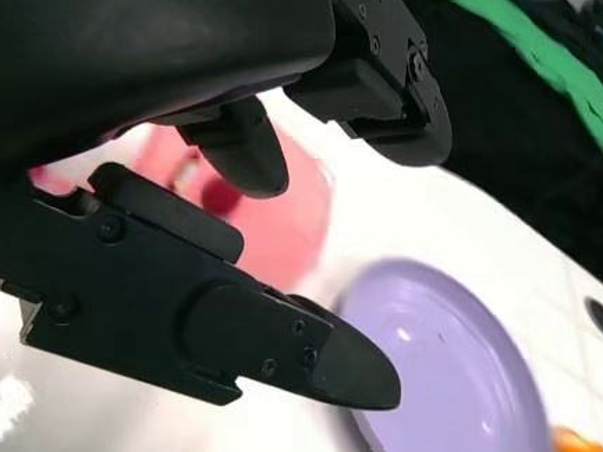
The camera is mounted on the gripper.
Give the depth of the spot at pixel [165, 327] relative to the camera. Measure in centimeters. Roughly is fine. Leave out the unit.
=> 10
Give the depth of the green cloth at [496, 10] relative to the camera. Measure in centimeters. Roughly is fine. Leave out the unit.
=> 89
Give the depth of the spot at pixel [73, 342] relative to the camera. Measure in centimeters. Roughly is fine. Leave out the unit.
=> 9
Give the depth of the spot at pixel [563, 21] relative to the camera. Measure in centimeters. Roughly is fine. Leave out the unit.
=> 113
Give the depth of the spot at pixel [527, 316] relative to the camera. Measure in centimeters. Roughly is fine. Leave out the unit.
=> 55
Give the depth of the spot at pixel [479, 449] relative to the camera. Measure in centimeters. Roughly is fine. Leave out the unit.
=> 39
